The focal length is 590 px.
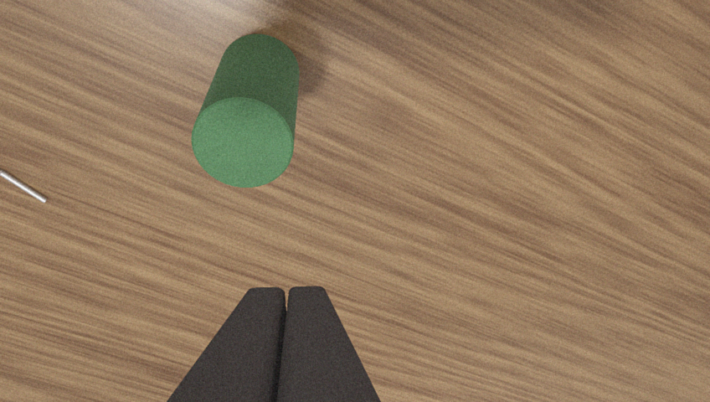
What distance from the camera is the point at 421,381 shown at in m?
0.398

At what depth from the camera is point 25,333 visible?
0.357 m

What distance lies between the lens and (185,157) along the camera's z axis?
299mm

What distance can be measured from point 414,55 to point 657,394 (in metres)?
0.310

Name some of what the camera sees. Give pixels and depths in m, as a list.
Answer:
- cylinder (249,113): 0.208 m

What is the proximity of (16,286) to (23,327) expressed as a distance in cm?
3.2

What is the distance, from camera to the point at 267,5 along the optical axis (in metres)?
0.261

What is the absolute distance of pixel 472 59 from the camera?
0.279 meters

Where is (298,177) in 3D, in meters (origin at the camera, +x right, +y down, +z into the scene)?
(-0.029, -0.012, 0.308)

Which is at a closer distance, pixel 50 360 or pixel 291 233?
pixel 291 233

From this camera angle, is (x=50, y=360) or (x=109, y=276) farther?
(x=50, y=360)

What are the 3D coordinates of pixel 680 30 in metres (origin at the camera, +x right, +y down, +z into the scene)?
(0.151, -0.079, 0.276)

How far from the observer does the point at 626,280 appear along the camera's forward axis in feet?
1.175

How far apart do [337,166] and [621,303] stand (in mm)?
202

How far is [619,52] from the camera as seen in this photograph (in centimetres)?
28.0

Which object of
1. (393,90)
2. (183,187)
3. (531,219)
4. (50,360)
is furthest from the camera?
(50,360)

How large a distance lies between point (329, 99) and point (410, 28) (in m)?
0.051

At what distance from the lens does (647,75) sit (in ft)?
0.943
